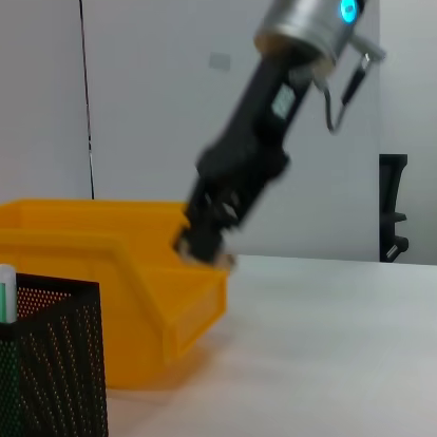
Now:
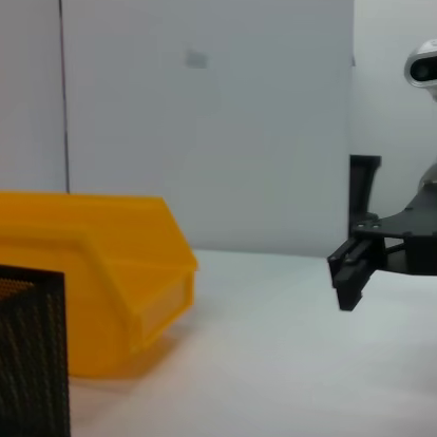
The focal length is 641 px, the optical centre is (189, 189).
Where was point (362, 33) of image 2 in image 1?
[385, 30]
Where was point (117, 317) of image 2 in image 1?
[152, 326]
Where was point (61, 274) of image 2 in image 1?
[96, 284]
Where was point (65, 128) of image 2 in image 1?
[91, 134]
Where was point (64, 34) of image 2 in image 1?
[88, 40]
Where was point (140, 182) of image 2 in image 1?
[167, 187]
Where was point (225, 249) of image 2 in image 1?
[254, 253]
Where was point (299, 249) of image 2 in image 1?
[330, 252]
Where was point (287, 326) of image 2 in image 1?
[324, 332]
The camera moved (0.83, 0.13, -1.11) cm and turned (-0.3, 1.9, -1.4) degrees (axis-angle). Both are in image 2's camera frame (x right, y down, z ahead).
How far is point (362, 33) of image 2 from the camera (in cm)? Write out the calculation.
Same point in image 1: (385, 30)
Lens distortion: small
With the camera's turn undone = (385, 30) rotated by (0.3, -1.9, 1.4) degrees = (366, 33)
Shift in x = 366 − 362 = 4 px, too small to triangulate
Depth by eye ≈ 246.2 cm
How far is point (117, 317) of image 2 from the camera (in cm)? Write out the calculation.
Same point in image 1: (152, 326)
Lens distortion: small
With the camera's turn undone = (152, 326) rotated by (0.3, -1.9, 1.4) degrees = (127, 322)
Shift in x = 127 − 117 = 10 px
Pixels from centre = 127 − 189 = -62 px
Depth = (focal length × move right − pixels from centre × move ahead) ÷ shift = (641 × 0.83 − (-62) × (-1.11)) ÷ 10 = (532.03 − 68.82) ÷ 10 = 463.21 ÷ 10 = 46.3 cm
